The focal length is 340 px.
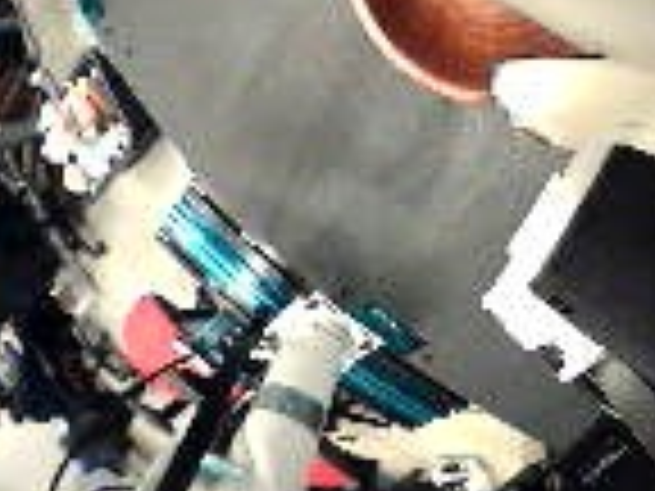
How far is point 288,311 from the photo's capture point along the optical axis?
0.59 meters

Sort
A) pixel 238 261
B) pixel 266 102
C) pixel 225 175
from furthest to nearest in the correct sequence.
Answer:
pixel 238 261 > pixel 225 175 > pixel 266 102

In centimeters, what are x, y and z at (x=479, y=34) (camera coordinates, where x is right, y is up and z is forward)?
(8.8, 13.3, 17.8)

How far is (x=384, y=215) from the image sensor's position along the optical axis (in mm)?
344

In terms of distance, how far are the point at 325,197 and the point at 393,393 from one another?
482mm

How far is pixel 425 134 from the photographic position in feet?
0.94

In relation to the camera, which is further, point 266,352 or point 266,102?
point 266,352

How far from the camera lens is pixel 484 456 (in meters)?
2.21

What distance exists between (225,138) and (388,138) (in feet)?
0.58

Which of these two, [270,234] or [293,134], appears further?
[270,234]

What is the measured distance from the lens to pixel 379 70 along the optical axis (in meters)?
0.27

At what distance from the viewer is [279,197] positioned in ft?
1.24

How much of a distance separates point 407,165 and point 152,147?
181.2 centimetres

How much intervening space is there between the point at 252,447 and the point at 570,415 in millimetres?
432

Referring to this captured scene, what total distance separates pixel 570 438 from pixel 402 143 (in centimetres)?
54.3

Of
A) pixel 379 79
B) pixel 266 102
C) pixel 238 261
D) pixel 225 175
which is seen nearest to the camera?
pixel 379 79

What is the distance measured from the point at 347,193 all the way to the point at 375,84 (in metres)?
0.11

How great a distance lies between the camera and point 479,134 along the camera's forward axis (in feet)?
0.88

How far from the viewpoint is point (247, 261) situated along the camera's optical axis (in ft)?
1.84

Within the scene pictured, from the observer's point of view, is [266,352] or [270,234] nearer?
[270,234]

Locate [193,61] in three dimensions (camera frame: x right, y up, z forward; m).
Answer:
(-0.152, 0.177, 0.342)

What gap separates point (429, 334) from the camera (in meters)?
0.41

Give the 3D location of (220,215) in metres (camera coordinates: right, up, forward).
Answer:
(-0.157, 0.038, 0.533)
